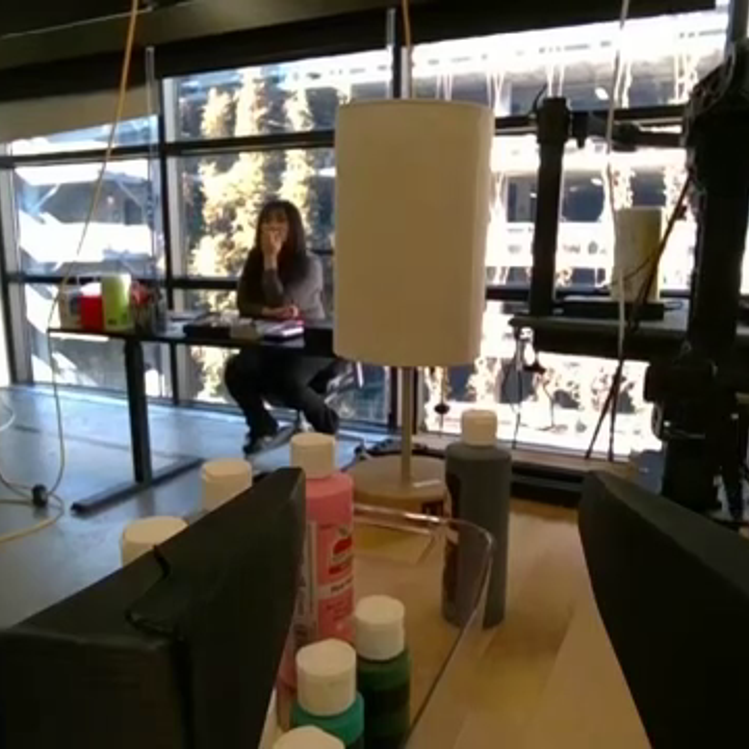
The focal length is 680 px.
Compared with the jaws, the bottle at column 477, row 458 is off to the right.
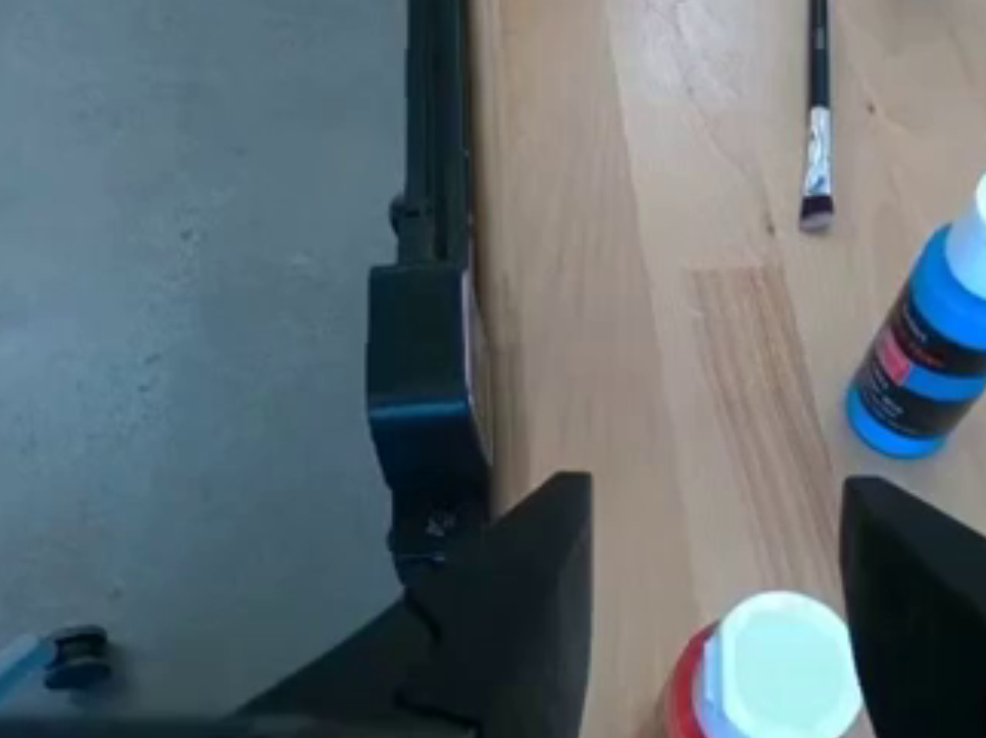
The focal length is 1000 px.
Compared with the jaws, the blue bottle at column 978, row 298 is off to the right.
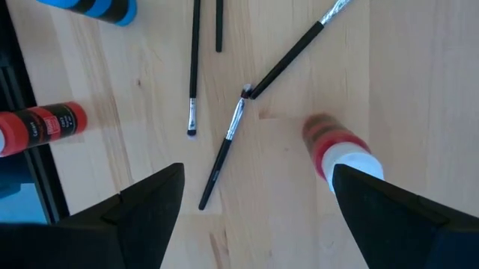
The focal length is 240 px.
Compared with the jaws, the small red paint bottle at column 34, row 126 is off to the left.
